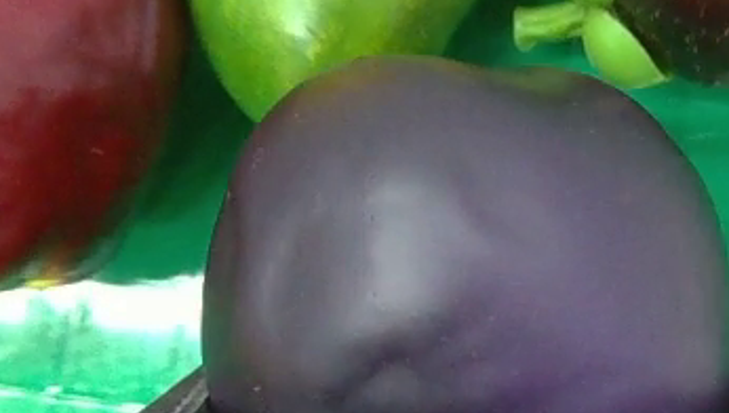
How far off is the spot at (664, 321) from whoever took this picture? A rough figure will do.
11 cm

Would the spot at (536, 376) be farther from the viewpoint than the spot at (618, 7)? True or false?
False

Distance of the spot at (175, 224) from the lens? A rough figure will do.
21 cm

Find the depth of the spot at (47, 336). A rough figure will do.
22 cm

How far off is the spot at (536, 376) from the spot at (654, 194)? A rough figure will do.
3 cm

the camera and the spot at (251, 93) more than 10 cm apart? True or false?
True

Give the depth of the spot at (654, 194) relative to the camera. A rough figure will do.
11 cm

